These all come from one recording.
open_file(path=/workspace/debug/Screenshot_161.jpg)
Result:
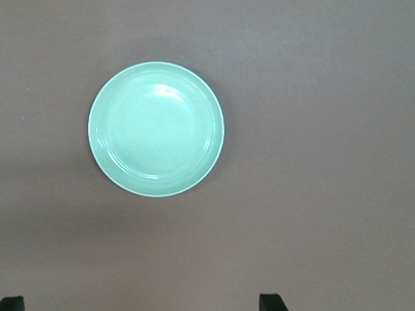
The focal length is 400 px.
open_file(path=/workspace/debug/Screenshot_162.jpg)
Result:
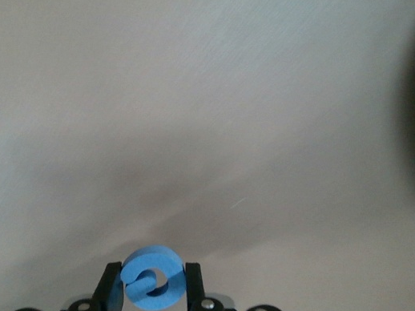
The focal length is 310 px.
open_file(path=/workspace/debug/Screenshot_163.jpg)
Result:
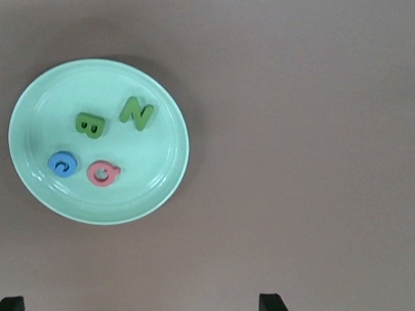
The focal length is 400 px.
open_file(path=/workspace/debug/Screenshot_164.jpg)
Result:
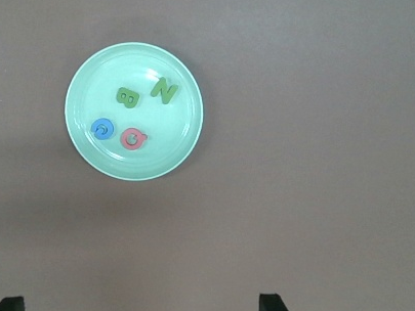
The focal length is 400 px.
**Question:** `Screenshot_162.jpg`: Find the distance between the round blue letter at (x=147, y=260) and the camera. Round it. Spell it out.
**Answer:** six inches

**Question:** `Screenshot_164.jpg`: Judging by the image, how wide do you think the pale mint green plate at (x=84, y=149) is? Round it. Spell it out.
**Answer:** eight inches

